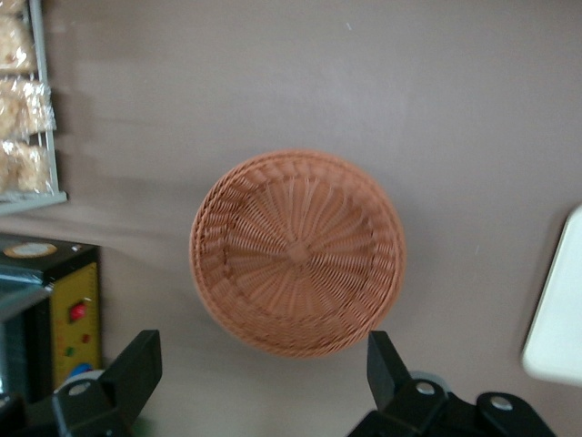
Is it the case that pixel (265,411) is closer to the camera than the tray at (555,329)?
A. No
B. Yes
A.

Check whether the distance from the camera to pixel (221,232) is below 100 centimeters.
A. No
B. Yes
B.

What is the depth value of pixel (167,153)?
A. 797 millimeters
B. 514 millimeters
B.

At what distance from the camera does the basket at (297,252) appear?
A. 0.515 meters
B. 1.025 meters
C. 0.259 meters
A.

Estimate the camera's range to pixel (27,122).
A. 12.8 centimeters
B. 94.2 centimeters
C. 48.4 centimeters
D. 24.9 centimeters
C.

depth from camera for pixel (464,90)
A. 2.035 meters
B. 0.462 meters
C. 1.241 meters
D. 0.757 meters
B.

